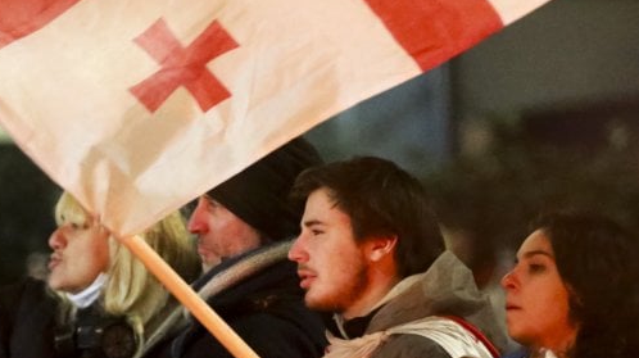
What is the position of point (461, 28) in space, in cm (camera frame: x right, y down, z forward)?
(20, -21, 554)

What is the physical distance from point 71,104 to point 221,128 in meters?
0.22

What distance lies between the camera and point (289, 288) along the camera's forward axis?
22.8 feet

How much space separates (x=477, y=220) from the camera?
309 inches

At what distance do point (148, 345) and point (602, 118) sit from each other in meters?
3.07

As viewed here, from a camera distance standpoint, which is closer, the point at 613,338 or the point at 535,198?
the point at 613,338

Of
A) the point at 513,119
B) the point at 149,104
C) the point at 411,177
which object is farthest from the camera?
the point at 513,119

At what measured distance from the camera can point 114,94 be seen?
18.1 feet

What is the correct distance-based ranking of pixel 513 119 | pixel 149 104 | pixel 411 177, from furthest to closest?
pixel 513 119 > pixel 411 177 > pixel 149 104

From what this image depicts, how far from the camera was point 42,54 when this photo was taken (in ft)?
18.2

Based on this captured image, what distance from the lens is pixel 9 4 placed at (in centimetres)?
556

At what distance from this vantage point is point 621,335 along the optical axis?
5703 millimetres

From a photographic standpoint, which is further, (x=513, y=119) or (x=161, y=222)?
(x=513, y=119)

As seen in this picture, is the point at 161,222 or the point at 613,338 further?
the point at 161,222

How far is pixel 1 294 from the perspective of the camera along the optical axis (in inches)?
305

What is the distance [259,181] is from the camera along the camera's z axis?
23.0 ft

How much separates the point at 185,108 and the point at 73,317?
6.27 feet

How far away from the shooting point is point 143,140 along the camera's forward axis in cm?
551

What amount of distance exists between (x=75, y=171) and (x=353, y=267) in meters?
1.15

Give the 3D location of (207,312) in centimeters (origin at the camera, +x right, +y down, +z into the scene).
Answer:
(-16, 19, 564)

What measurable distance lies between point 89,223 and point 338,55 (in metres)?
1.89

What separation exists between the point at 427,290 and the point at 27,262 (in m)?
3.93

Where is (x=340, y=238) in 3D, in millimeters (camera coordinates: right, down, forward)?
(35, 98, 6554)
